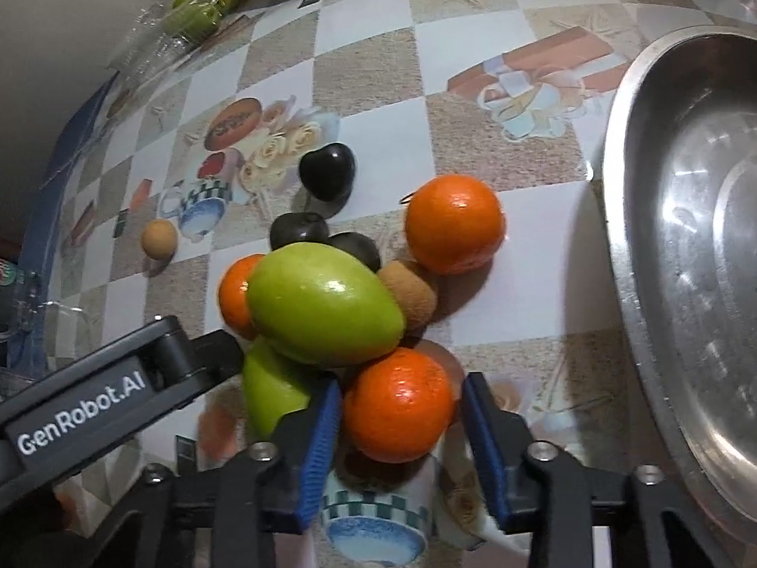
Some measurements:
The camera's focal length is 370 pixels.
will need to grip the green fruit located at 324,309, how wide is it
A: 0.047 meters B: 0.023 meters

A

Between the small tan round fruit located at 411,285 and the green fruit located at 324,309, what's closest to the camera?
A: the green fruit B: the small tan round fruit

A

